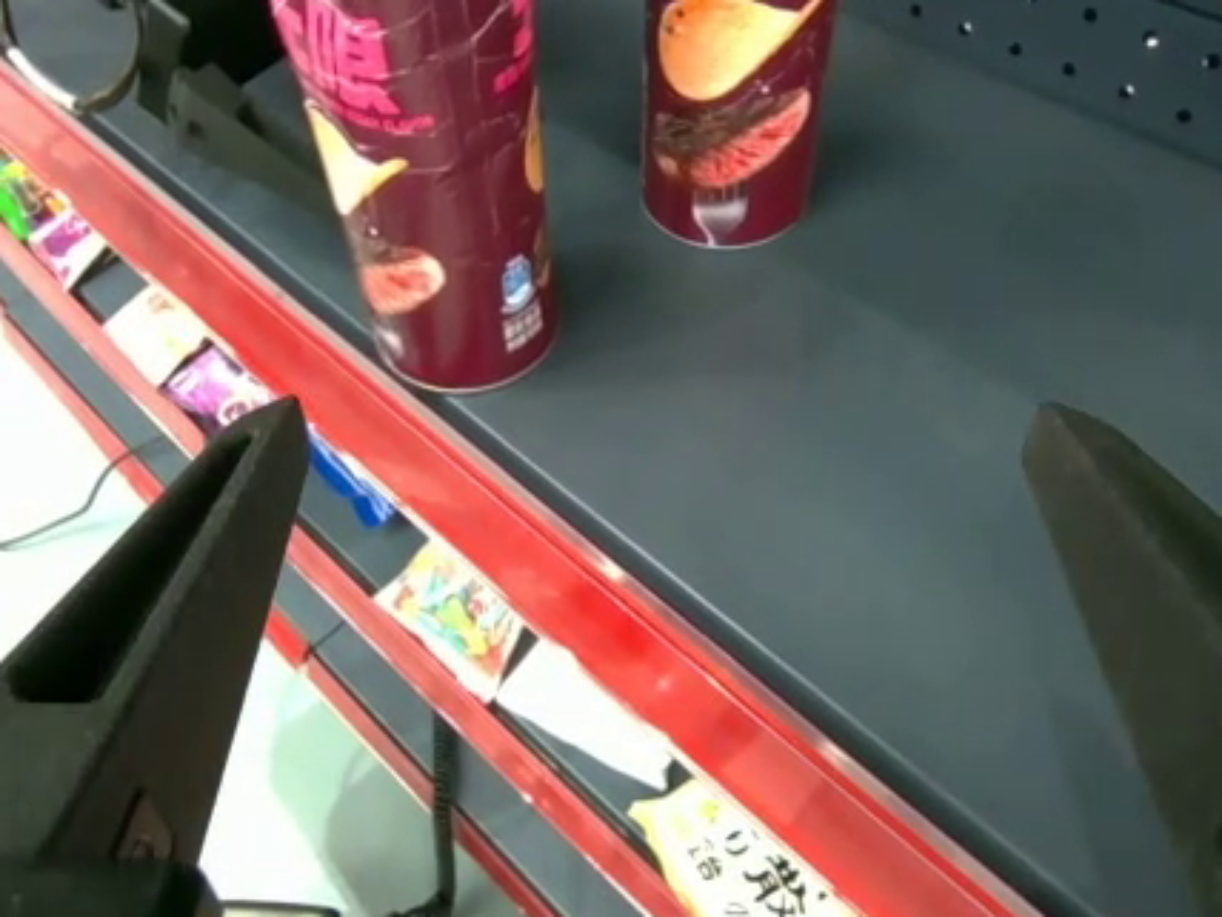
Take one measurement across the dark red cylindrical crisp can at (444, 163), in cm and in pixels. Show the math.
Real size ≈ 5.8 cm
Opposite edges: (326, 173), (540, 156)
Apparent size = sqrt((540 - 326)^2 + (173 - 156)^2) = 215 px
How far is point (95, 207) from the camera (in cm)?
43.1
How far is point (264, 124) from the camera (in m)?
0.371
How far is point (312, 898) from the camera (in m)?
1.100
